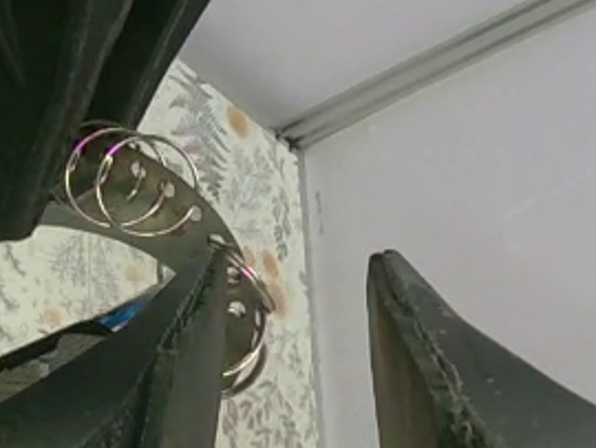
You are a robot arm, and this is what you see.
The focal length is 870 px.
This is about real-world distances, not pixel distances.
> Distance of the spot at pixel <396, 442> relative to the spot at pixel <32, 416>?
~1.9 inches
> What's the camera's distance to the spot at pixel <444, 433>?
~3.0 inches
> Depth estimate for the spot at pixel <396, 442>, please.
~4.4 inches
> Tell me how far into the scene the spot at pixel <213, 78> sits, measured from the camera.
~41.5 inches
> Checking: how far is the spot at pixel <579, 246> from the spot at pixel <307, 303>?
~11.9 inches
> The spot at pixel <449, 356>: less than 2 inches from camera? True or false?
False
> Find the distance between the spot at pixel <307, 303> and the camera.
~38.5 inches
